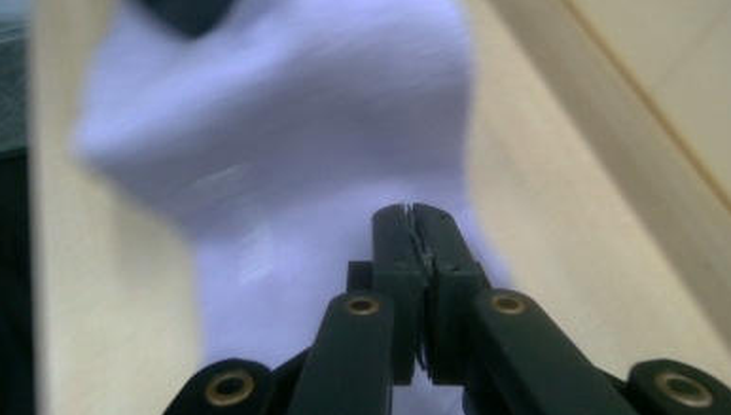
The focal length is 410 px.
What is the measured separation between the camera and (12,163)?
1.029 ft

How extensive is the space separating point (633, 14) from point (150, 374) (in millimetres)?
187

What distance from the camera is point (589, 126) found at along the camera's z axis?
0.477ft

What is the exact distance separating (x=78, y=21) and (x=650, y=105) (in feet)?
0.709

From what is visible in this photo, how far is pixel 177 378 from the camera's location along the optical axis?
10.7 cm

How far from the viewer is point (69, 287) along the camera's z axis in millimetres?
117

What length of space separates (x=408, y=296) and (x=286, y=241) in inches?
1.55

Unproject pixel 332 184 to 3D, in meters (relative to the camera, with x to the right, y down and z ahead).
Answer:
(-0.008, -0.006, 0.105)

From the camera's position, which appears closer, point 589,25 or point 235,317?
point 235,317

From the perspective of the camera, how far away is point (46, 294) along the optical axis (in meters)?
0.115

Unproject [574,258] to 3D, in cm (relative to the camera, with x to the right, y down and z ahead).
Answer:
(6.4, 1.6, 12.4)

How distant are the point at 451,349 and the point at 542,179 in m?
0.084

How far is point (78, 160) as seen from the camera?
133mm

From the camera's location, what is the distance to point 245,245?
0.331ft

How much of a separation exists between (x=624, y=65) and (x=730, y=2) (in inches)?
1.61

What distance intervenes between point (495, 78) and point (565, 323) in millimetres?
90

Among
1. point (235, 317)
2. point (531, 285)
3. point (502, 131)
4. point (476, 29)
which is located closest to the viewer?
point (235, 317)

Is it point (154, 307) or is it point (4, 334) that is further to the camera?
point (4, 334)

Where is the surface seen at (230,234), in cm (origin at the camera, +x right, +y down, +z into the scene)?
(-3.3, 0.7, 10.1)

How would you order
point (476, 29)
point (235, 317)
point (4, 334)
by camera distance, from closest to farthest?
point (235, 317) → point (476, 29) → point (4, 334)

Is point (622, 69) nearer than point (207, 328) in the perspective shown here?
No

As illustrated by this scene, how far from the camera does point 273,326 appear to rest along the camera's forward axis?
0.310 ft

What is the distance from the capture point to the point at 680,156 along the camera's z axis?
140 mm
